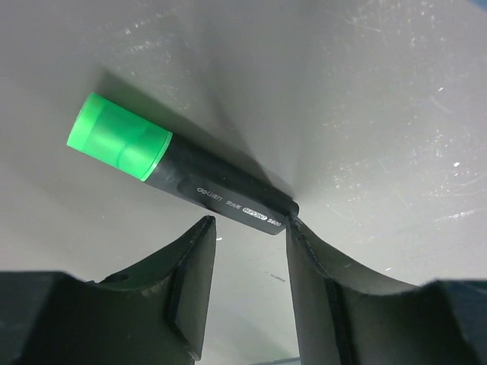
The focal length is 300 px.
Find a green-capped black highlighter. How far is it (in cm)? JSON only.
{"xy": [109, 133], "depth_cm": 11.2}
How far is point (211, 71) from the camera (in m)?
0.11
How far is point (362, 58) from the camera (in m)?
0.11
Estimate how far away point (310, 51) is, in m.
0.10
